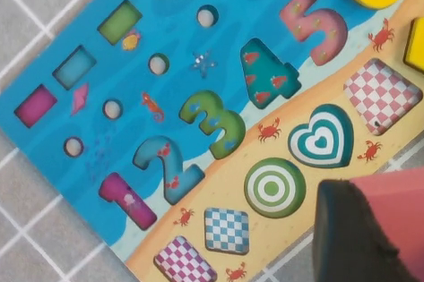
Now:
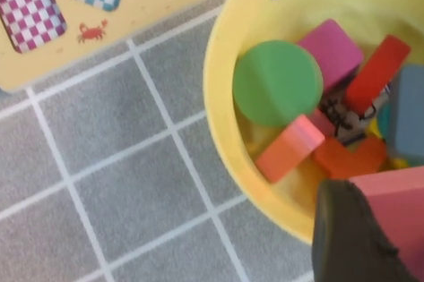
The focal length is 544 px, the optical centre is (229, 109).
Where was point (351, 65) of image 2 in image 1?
out of view
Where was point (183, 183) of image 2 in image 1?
out of view
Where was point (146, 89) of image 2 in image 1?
out of view
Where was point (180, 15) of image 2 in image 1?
[295, 241]
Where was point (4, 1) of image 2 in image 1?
[163, 260]
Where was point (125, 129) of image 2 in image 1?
out of view
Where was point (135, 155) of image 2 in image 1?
out of view
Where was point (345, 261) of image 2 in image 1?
on the gripper
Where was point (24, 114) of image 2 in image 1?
out of view
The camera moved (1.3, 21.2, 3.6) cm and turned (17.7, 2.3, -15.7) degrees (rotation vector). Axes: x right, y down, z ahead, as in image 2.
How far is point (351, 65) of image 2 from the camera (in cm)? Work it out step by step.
In image 1: out of view, so can't triangulate
Depth ≈ 21.1 cm
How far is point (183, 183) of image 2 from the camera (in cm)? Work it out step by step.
In image 1: out of view, so can't triangulate
Depth ≈ 21.9 cm
